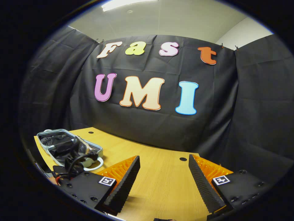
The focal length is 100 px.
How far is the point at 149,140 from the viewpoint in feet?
2.578

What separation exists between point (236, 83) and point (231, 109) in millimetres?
319

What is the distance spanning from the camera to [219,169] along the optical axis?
2.87 inches

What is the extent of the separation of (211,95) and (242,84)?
0.376 m

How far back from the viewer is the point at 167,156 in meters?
0.601

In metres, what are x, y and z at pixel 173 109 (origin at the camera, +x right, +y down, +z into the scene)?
(0.207, -0.013, 0.748)

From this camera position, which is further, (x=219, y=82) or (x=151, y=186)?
(x=219, y=82)

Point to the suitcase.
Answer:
(70,147)

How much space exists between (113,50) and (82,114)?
882 mm

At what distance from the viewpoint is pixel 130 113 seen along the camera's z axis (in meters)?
0.822

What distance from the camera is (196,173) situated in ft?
0.290

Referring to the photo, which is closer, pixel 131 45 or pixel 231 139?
pixel 231 139

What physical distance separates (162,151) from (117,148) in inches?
13.15

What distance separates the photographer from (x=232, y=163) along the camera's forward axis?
1.467 feet

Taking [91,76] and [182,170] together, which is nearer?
[182,170]

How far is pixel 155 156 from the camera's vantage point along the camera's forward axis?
1.941 ft

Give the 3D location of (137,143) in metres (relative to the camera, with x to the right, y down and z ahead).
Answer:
(-0.084, 0.310, 0.778)

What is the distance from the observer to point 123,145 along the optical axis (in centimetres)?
69.0
